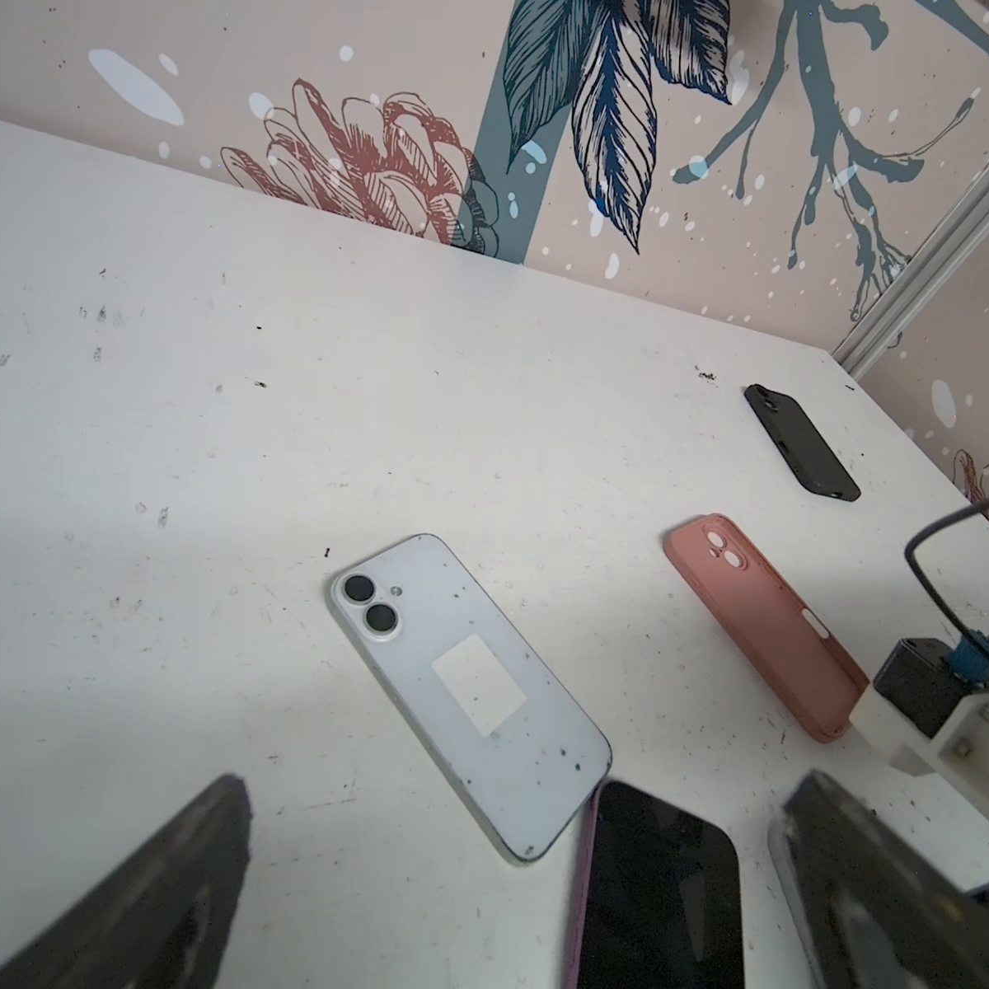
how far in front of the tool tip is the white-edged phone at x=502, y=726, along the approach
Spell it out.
Twelve centimetres
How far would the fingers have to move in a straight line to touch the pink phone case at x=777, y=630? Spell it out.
Thirty-three centimetres
